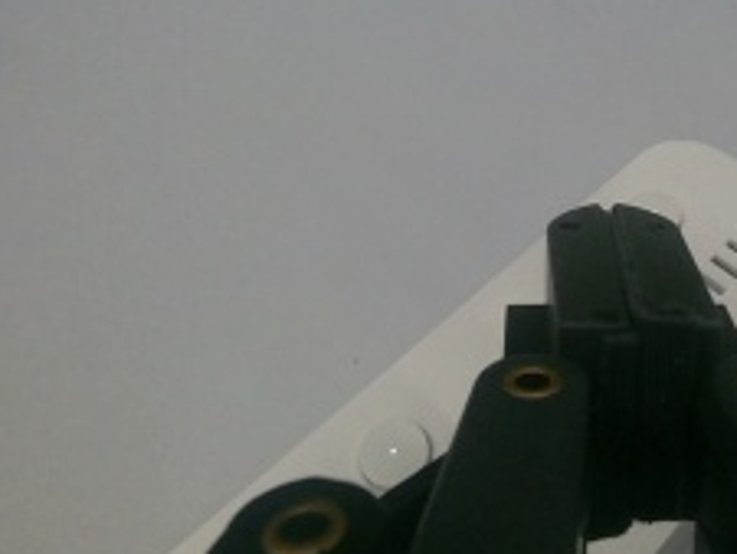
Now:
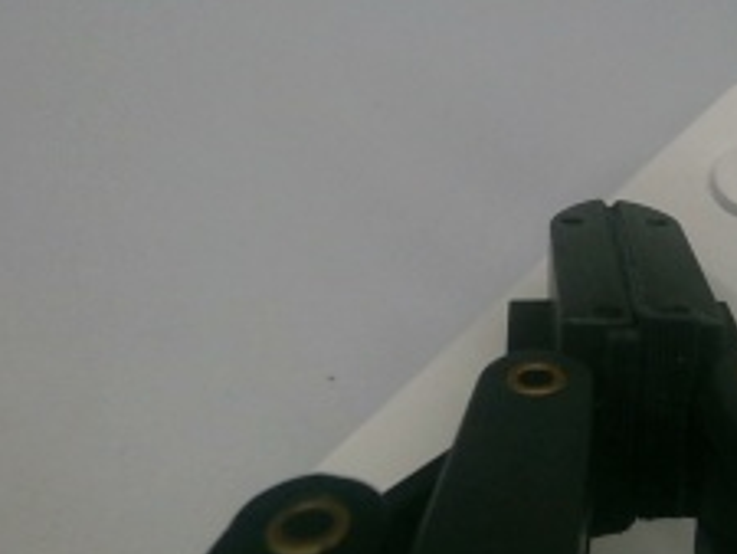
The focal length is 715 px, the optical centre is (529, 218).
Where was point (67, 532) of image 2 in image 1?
[165, 469]
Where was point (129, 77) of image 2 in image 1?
[198, 146]
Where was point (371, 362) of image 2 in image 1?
[382, 352]
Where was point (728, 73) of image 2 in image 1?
[656, 138]
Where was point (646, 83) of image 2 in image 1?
[593, 147]
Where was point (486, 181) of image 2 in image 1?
[468, 222]
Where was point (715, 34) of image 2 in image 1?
[648, 108]
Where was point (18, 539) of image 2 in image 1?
[131, 473]
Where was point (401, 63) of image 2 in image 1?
[405, 134]
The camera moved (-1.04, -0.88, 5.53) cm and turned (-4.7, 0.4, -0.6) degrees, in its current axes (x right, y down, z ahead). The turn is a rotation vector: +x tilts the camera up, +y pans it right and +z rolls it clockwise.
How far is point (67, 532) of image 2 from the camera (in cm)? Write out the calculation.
In image 1: (165, 469)
Lens distortion: small
Without the rotation = (165, 469) rotated by (4.7, -0.4, 0.6) degrees = (166, 402)
Shift in y = 402 − 532 = -130 px
Pixels from centre = 402 − 218 = 184 px
Depth = (focal length × move down − pixels from centre × move ahead) ÷ shift = (715 × (-0.88) − 184 × 5.53) ÷ (-130) = (-629.2 − 1017.52) ÷ (-130) = -1646.72 ÷ (-130) = 12.7 cm
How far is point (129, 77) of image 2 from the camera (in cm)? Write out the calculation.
In image 1: (198, 146)
Lens distortion: small
Without the rotation = (198, 146) rotated by (4.7, -0.4, 0.6) degrees = (189, 82)
Shift in x = 189 − 129 = 60 px
Pixels from centre = 189 − 529 = -340 px
Depth = (focal length × move right − pixels from centre × move ahead) ÷ shift = (715 × (-1.04) − (-340) × 5.53) ÷ 60 = (-743.6 − (-1880.2)) ÷ 60 = 1136.6 ÷ 60 = 18.9 cm
